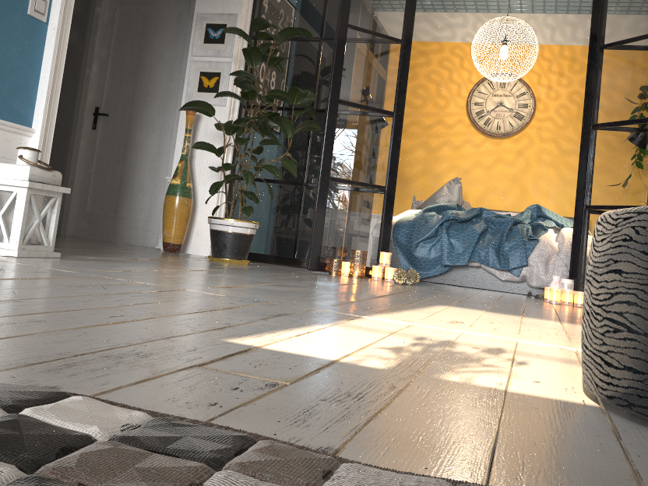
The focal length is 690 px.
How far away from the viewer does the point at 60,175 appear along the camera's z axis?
3125 millimetres

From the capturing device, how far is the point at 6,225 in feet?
9.73

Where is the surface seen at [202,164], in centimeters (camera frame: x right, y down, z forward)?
(-95, -61, 537)

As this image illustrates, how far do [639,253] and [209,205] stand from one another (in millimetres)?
4498

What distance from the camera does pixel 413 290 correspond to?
13.6 feet

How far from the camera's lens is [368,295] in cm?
315

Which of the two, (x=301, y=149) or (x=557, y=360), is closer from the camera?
(x=557, y=360)

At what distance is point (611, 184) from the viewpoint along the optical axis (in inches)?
177

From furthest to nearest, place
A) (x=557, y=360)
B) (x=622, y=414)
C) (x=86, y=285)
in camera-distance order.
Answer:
(x=86, y=285) → (x=557, y=360) → (x=622, y=414)

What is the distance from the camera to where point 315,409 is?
93cm

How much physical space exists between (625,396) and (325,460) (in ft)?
2.05

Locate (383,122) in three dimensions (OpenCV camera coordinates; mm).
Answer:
(437, -882, 4998)

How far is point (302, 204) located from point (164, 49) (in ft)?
6.52

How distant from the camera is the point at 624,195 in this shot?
439 cm

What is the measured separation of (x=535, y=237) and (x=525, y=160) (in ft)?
7.40

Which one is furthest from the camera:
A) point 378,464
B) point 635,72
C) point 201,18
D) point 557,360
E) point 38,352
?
point 201,18

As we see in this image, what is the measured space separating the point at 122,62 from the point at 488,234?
3.52 meters

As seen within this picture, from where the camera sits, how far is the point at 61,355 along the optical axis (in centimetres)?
107

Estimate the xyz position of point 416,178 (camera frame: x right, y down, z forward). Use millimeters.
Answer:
(1036, -723, 7713)

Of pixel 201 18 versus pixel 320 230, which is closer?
pixel 320 230

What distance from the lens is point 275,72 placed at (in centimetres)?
539

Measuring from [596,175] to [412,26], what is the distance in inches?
67.3

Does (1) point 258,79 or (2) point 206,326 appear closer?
(2) point 206,326
